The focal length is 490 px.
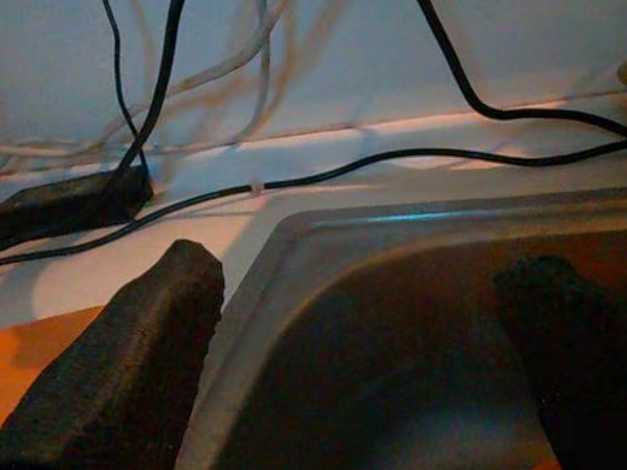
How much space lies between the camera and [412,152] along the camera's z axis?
1.169ft

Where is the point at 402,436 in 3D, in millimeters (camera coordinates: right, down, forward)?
(59, 134, 317)

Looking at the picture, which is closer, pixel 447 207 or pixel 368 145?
pixel 447 207

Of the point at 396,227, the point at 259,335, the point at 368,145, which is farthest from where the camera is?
the point at 368,145

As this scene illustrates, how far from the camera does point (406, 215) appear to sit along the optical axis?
31.0cm

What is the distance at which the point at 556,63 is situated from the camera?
315 millimetres

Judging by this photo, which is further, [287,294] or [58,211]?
[58,211]

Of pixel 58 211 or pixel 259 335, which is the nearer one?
pixel 259 335

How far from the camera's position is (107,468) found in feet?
0.183

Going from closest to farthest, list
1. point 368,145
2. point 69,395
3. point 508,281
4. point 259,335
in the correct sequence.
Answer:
point 69,395, point 508,281, point 259,335, point 368,145

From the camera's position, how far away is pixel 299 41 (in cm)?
34.3

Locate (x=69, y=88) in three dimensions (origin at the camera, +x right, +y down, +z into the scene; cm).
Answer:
(-20.4, -12.3, 40.5)

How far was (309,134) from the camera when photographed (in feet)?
1.267

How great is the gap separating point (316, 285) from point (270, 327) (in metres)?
0.040

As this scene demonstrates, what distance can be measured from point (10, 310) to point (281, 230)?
7.50 inches

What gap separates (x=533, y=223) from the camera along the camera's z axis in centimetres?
27.1

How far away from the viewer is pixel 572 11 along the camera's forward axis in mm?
296

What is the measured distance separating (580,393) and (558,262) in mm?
26

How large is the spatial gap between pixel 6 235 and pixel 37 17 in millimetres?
183

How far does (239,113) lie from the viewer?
1.277 ft

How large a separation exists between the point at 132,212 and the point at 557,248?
0.324 m

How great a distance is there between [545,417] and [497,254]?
20.2cm

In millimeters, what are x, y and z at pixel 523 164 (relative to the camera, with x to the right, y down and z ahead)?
(145, -49, 324)
